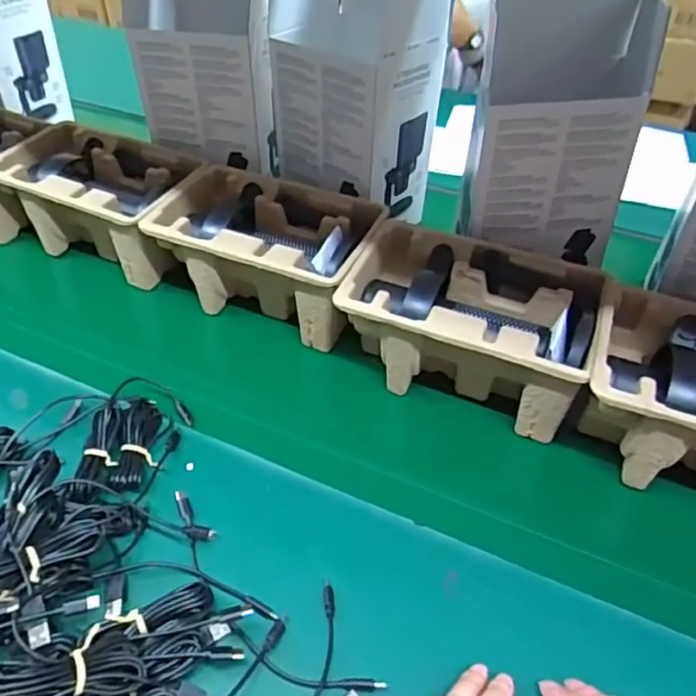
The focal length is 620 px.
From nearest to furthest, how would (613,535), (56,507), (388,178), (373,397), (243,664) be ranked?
(243,664), (56,507), (613,535), (373,397), (388,178)

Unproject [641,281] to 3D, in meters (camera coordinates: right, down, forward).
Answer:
(0.350, -0.080, 0.754)

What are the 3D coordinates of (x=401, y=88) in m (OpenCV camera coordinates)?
(0.056, -0.275, 0.648)

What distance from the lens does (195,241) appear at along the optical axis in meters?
0.609

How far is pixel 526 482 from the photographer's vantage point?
1.907ft

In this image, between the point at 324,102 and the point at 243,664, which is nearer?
the point at 243,664

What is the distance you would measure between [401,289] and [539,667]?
1.038 ft

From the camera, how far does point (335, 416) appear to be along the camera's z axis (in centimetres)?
66.2

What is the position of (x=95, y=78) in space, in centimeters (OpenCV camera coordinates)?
(-94.0, -100.0, 224.1)

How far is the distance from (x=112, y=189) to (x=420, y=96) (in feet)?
1.168

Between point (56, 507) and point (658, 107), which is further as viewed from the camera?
point (658, 107)

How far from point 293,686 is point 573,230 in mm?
502

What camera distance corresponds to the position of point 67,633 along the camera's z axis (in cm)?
43.3

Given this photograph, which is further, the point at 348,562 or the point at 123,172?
the point at 123,172

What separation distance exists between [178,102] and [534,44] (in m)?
0.412

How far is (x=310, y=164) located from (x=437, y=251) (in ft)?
0.701

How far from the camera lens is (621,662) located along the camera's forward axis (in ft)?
1.460

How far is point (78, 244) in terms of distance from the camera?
0.769m

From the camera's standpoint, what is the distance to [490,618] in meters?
0.469

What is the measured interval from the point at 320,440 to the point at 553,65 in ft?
1.593

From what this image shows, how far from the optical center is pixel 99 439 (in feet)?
1.739

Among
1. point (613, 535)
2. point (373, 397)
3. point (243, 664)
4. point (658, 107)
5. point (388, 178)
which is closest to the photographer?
point (243, 664)

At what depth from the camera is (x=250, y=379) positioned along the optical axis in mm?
713
